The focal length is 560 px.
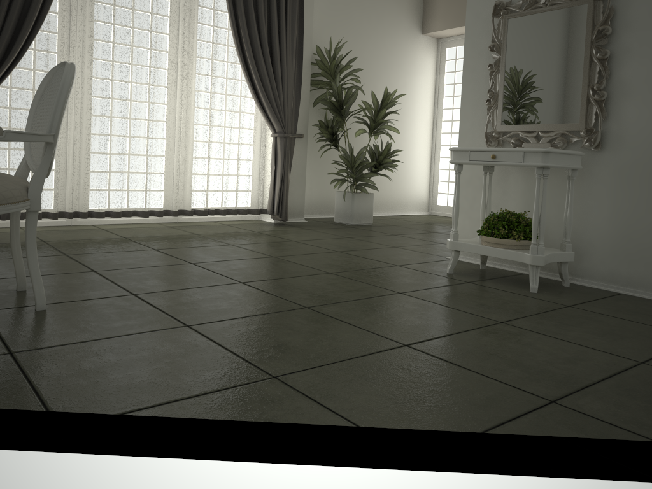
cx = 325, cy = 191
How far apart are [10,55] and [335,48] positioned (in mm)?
3298

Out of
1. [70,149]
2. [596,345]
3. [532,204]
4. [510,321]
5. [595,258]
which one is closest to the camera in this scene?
[596,345]

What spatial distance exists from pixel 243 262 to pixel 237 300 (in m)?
0.99

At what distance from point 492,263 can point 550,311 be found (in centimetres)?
121

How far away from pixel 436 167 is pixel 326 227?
2782mm

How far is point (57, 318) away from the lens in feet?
7.30

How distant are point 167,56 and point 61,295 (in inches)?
120

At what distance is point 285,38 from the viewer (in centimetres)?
569

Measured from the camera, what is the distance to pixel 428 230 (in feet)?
19.6

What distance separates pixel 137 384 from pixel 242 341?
0.49m

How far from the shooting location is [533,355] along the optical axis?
205cm

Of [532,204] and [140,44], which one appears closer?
[532,204]

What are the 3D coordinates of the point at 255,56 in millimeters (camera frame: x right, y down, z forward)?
(-690, -1318, 5514)

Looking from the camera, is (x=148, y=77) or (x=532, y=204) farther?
(x=148, y=77)

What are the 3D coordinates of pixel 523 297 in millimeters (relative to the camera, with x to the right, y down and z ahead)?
(1055, 566, 3011)

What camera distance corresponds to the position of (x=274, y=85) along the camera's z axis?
18.3 feet

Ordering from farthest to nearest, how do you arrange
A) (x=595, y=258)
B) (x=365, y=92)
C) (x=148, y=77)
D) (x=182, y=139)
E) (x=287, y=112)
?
1. (x=365, y=92)
2. (x=287, y=112)
3. (x=182, y=139)
4. (x=148, y=77)
5. (x=595, y=258)

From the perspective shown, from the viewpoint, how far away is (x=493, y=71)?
12.8ft

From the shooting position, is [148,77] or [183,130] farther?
[183,130]

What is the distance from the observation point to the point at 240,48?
214 inches

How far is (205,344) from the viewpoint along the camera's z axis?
2.00 m

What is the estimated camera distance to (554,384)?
70.1 inches

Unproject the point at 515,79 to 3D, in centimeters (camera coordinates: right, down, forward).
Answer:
(126, -74, 373)
